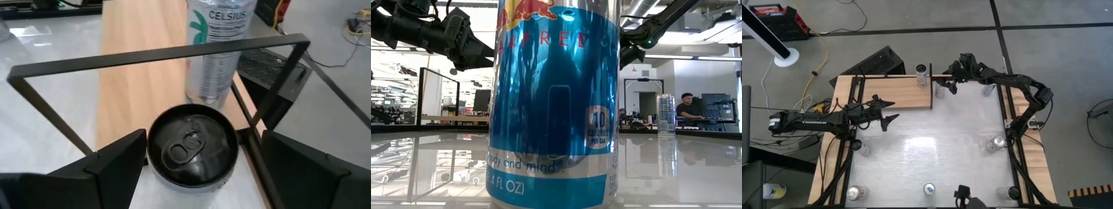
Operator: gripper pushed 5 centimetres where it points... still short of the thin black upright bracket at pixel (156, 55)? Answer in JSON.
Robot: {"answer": false}
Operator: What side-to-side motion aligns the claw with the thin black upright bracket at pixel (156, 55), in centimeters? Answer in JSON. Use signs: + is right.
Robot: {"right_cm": -3.1}
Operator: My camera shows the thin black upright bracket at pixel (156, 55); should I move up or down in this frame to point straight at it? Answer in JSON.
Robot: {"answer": "up"}
